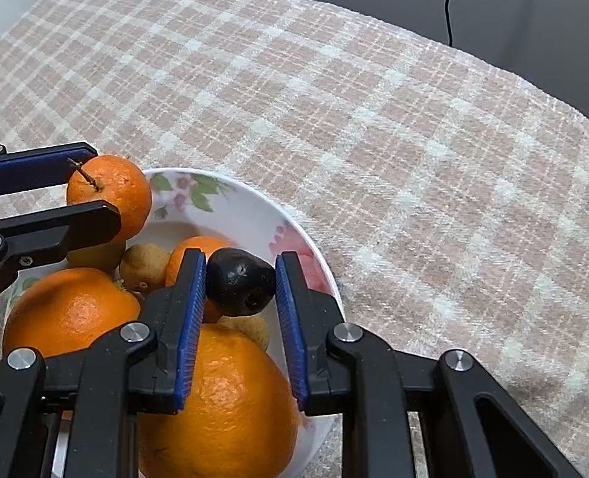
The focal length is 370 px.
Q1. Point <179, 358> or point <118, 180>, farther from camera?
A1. point <118, 180>

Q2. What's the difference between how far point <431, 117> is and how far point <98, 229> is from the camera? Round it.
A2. 9 cm

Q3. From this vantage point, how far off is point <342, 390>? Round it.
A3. 8 cm

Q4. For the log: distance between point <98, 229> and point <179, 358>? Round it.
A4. 7 cm

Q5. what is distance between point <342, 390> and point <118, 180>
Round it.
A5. 11 cm

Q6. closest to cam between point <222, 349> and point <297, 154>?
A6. point <222, 349>

